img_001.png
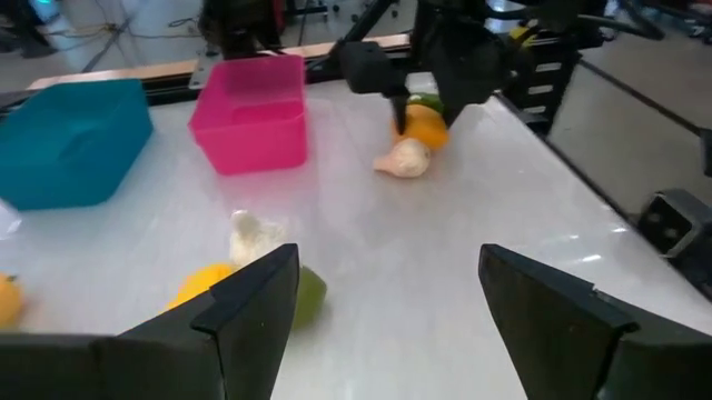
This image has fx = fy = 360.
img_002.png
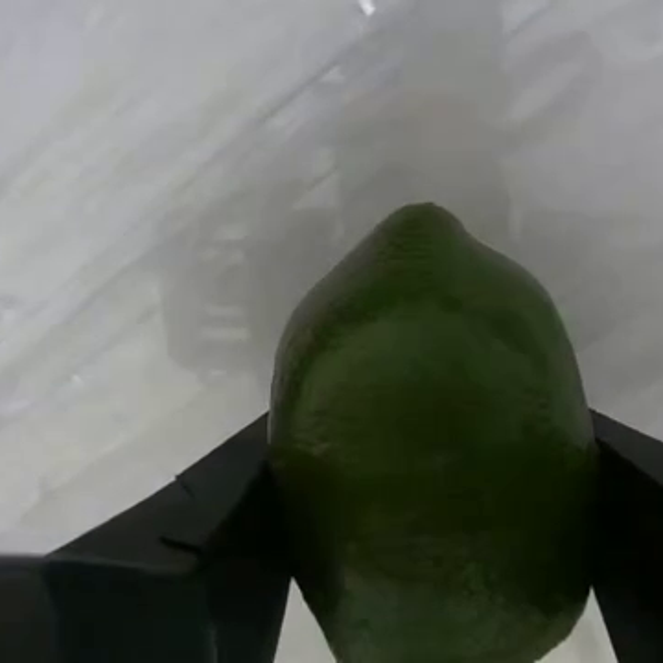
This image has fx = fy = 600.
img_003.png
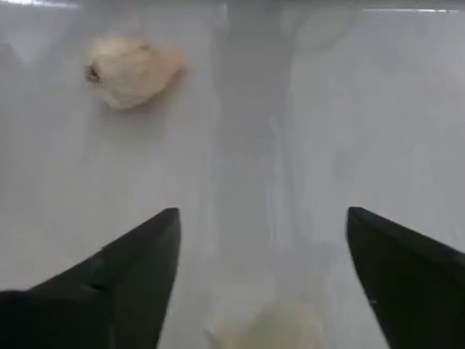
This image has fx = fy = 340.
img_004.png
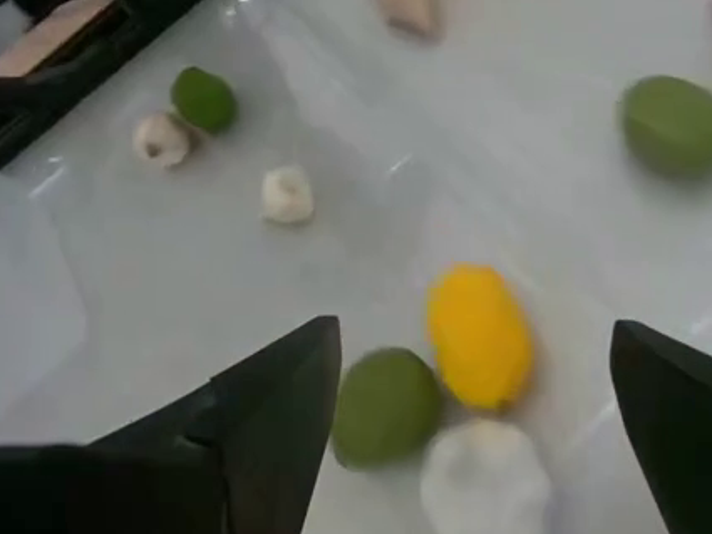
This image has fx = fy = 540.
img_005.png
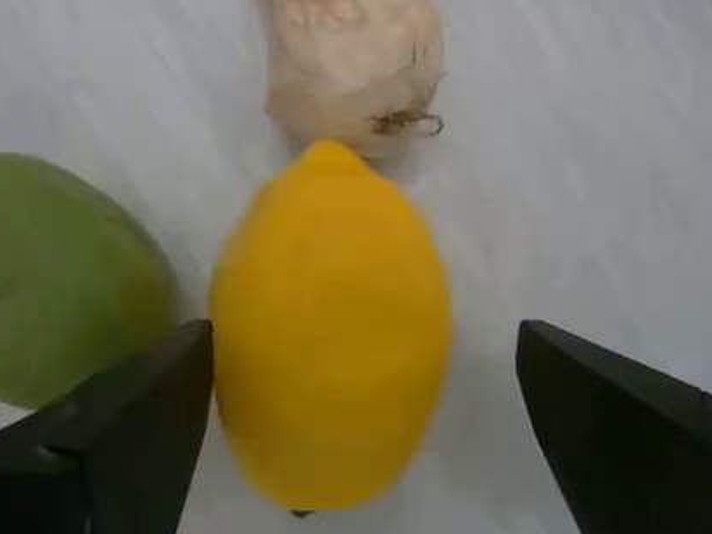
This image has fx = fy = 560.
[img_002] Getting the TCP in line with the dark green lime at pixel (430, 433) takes 0.00 m to the left and 0.02 m up.
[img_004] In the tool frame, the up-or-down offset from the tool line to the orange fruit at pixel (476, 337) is 0.07 m down.
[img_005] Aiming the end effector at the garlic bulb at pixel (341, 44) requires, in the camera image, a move up.
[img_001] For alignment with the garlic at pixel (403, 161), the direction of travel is right.
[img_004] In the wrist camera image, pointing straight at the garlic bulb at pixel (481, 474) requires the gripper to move down.
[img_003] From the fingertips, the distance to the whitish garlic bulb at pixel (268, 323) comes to 0.05 m.
